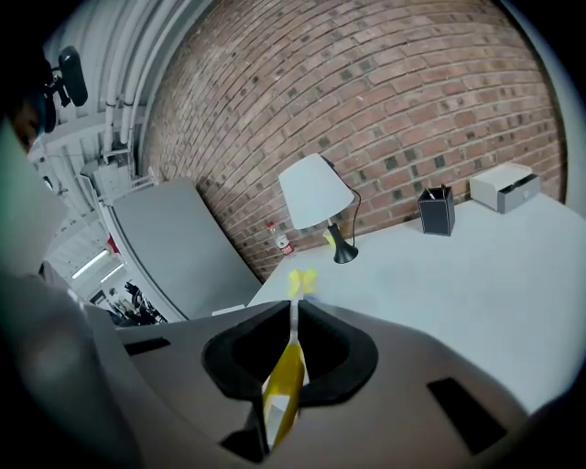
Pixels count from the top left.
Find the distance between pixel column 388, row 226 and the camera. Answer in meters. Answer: 0.506 meters.
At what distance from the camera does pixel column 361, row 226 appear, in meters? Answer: 0.557 meters.
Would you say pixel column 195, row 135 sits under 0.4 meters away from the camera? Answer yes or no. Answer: No.
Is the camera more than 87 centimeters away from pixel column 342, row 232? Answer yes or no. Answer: No.
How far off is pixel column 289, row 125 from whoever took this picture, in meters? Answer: 0.462 meters.
